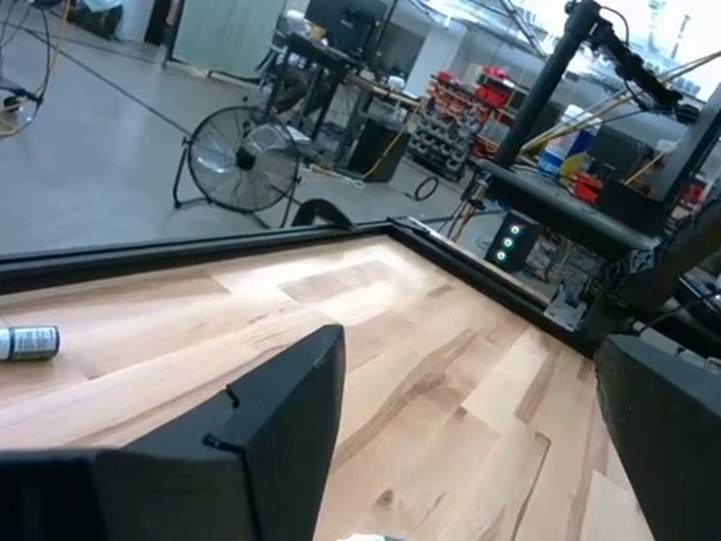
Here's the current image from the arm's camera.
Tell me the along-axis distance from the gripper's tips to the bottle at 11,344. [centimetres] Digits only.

16.3

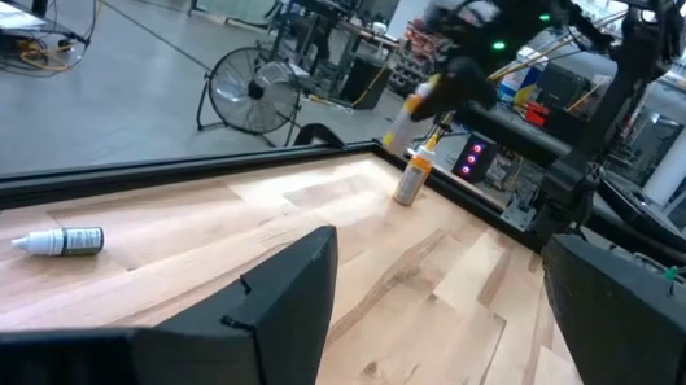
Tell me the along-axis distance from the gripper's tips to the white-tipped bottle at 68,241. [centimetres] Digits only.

16.4

